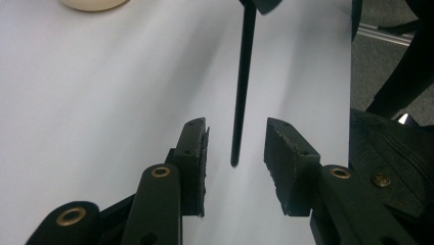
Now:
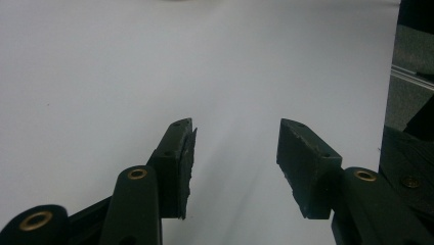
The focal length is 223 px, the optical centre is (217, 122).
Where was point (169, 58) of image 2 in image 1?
[98, 98]
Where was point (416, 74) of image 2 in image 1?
[377, 28]
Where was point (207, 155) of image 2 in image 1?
hidden
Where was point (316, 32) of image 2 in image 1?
[268, 30]
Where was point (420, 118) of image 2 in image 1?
[385, 92]
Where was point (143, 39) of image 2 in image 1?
[62, 76]
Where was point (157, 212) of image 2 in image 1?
on the gripper
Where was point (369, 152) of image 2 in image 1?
hidden
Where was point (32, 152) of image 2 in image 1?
out of view
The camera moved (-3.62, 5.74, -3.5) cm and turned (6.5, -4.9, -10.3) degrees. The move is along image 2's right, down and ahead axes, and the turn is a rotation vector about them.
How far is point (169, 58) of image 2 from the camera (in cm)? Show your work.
Same point in image 1: (98, 98)
Lens distortion: small
Without the rotation = (98, 98) rotated by (-6.5, 4.9, 10.3) degrees = (126, 106)
Parallax in y = 106 - 58 = 48 px
Pixels from centre = 106 - 122 = -16 px
Depth = (focal length * move down - pixels from centre * move ahead) / parallax = (223 * 5.74 - (-16) * (-3.5)) / 48 = (1280.02 - 56) / 48 = 1224.02 / 48 = 25.5 cm
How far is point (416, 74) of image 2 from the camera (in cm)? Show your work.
Same point in image 1: (377, 28)
Lens distortion: small
Without the rotation = (377, 28) rotated by (-6.5, 4.9, 10.3) degrees = (414, 83)
Parallax in y = 83 - 74 = 9 px, too small to triangulate
Depth by eye ≈ 124.4 cm
